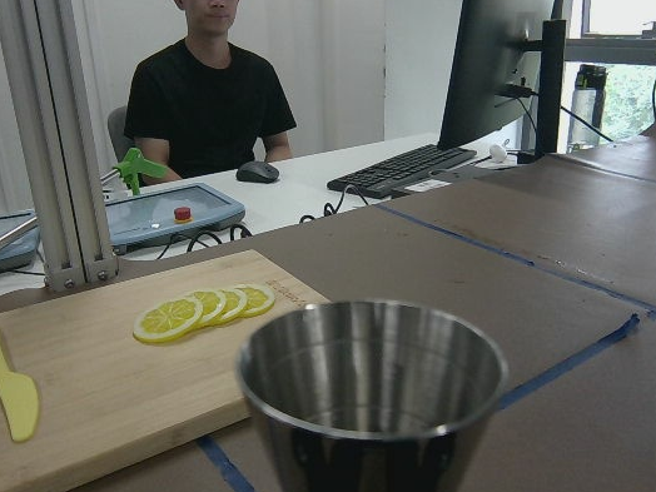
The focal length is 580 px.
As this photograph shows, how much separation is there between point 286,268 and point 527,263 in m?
0.260

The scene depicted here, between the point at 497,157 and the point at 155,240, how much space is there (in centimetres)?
86.7

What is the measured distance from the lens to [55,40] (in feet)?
1.671

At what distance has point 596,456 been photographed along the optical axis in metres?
0.360

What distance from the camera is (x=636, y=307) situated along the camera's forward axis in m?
0.533

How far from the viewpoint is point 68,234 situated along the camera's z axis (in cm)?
56.2

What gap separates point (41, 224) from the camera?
1.809 feet

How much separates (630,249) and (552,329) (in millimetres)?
224

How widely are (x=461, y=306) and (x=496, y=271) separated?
0.298ft

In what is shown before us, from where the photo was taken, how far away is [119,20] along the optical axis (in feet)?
7.623

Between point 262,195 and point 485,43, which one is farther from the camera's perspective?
point 262,195

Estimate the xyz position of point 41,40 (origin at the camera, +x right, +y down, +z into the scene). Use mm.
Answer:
(-253, -182, 504)

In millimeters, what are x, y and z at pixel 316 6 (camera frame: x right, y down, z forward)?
(-52, -1051, 2534)

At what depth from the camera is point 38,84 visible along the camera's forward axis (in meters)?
0.510

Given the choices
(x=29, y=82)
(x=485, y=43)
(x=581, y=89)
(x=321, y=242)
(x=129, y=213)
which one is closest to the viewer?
(x=29, y=82)

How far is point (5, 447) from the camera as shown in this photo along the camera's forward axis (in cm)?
34.9

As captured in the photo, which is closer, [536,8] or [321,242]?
[321,242]

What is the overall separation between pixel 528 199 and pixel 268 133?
3.907 ft

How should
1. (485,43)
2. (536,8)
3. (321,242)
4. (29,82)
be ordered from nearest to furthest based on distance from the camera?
(29,82) < (321,242) < (485,43) < (536,8)

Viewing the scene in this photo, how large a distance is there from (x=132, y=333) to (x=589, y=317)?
392 mm

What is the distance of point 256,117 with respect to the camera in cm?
181.0

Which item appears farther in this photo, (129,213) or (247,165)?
(247,165)

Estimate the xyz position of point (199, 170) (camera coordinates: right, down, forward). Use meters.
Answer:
(-0.387, -0.226, 1.740)
